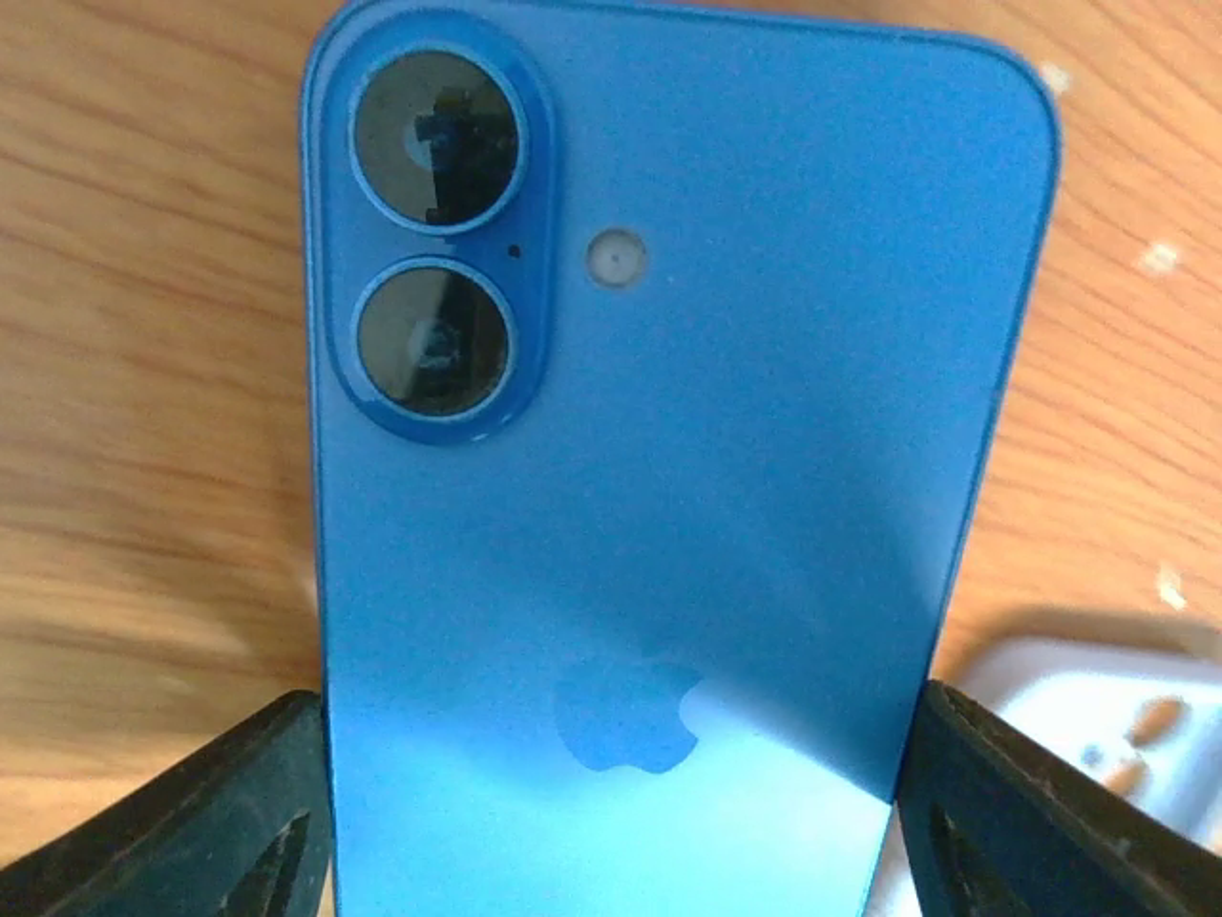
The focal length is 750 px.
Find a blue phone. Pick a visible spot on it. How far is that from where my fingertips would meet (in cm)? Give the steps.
Where the fingertips would meet: pixel (615, 734), depth: about 9.5 cm
Blue phone: pixel (669, 276), depth: about 7.0 cm
Forward = object depth - fingertip depth = 7.0 - 9.5 = -2.5 cm
Right of the fingertips: about 0.5 cm
Down from the fingertips: about -5.2 cm
Total distance = sqrt(forward^2 + right^2 + down^2) = sqrt((-2.5)^2 + 0.5^2 + (-5.2)^2) = 5.8 cm
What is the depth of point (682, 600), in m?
0.08
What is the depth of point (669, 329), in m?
0.07
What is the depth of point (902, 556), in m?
0.08
